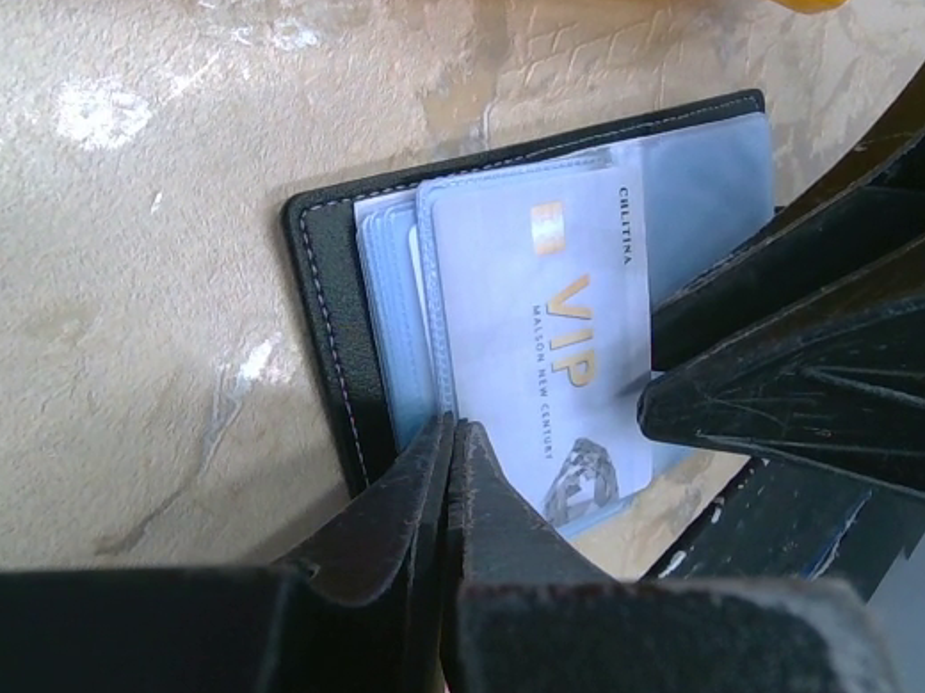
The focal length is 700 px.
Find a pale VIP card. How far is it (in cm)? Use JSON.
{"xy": [541, 256], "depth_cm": 15.5}
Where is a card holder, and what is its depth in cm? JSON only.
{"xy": [321, 230], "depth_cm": 13.2}
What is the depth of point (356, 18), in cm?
13.8
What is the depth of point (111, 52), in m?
0.111
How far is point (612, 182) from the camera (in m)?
0.166
